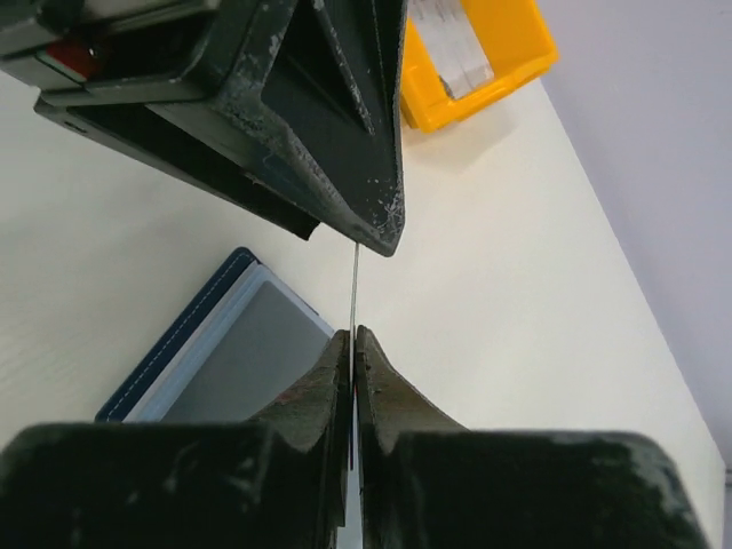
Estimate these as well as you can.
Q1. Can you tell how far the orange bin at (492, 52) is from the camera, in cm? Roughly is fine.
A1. Approximately 43 cm

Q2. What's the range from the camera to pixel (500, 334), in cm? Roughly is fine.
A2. Approximately 37 cm

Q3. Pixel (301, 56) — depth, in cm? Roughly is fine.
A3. Approximately 8 cm

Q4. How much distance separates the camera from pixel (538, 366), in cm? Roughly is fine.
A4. Approximately 40 cm

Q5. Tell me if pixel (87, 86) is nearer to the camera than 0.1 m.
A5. Yes

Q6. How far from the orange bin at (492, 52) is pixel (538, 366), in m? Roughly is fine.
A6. Approximately 0.30 m

